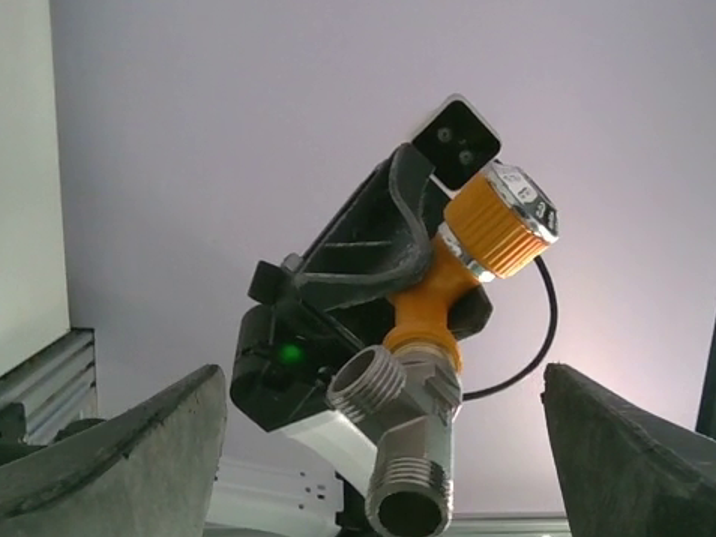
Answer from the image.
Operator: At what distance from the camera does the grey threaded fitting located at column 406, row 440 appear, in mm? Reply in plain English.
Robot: The z-distance from the camera to the grey threaded fitting located at column 406, row 440 is 136 millimetres.
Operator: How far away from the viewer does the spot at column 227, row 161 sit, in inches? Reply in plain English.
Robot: The z-distance from the camera to the spot at column 227, row 161 is 30.9 inches.
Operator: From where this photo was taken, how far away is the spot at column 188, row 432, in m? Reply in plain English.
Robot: Looking through the camera, the spot at column 188, row 432 is about 0.119 metres away.
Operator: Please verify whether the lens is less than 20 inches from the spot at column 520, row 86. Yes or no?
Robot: no
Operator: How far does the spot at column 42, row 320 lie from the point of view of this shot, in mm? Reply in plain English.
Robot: Along the camera's viewing axis, the spot at column 42, row 320 is 677 millimetres out.
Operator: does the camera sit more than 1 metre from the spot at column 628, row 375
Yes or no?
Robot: no
